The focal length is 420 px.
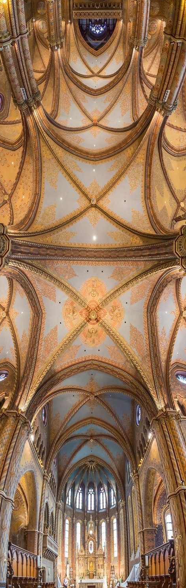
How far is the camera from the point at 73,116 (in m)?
17.2

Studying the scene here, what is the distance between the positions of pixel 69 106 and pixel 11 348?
10.4m

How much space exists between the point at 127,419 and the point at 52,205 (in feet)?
42.5

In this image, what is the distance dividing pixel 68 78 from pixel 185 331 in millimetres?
11568

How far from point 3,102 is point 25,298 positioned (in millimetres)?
7434

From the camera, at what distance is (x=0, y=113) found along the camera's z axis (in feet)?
49.1

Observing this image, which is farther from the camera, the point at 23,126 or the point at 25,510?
the point at 25,510

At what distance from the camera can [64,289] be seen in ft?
57.4

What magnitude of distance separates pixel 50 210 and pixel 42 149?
2.41 metres

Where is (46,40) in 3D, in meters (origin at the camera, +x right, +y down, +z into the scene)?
(-1.70, -9.38, 15.45)

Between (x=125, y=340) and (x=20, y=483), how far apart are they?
28.5 ft

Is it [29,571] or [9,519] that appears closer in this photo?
[9,519]

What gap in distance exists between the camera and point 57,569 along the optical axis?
91.6 feet

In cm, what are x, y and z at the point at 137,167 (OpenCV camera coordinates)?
(177, -508, 1683)

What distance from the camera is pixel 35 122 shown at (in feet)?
50.0

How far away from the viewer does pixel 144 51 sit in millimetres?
15744

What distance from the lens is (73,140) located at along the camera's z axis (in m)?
17.2

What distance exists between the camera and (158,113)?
14.4m

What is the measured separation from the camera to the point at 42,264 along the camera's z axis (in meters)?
16.4

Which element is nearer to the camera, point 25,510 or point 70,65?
point 70,65

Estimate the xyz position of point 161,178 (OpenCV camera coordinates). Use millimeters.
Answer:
(2748, -4633, 16772)
